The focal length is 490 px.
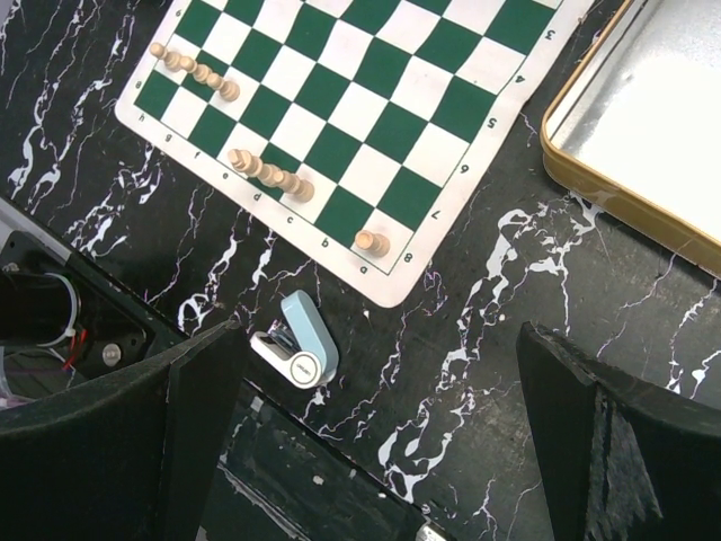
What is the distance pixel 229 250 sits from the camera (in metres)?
0.413

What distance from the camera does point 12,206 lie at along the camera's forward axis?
20.52 inches

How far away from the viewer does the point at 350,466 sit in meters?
0.358

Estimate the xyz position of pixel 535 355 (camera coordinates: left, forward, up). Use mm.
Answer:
(-46, 125, -23)

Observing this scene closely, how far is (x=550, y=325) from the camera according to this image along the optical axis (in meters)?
0.312

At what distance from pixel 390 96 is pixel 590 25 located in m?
0.147

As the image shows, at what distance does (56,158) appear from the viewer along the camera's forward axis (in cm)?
49.8

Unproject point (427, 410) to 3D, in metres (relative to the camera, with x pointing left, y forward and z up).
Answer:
(-0.047, 0.338, -0.098)

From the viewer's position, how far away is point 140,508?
0.093m

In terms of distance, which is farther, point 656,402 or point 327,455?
point 327,455

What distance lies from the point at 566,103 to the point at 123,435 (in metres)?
0.302

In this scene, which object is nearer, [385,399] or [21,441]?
[21,441]

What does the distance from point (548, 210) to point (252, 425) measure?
0.275m

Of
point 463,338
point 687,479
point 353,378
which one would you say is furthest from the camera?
point 353,378

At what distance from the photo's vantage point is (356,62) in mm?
382

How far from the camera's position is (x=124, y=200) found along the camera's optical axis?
0.461 m

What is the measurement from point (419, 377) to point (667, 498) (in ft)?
0.929

